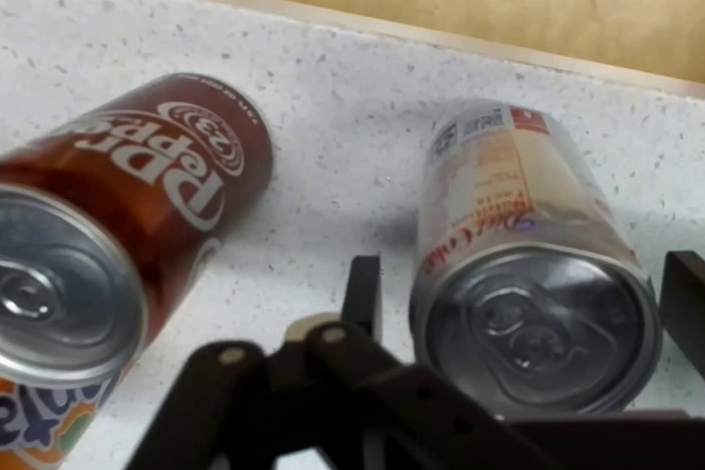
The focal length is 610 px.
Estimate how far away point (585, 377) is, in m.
0.144
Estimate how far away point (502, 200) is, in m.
0.151
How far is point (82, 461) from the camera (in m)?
0.326
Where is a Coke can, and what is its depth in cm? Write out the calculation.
Location: (519, 196)
Edges: (416, 251), (646, 273)
Apparent span = sqrt((646 - 416)^2 + (273 - 251)^2) = 231 px
Actual span: about 5.4 cm
Distance = focal length * actual span / apparent span = 610 * 5.4 / 231 = 14.3 cm
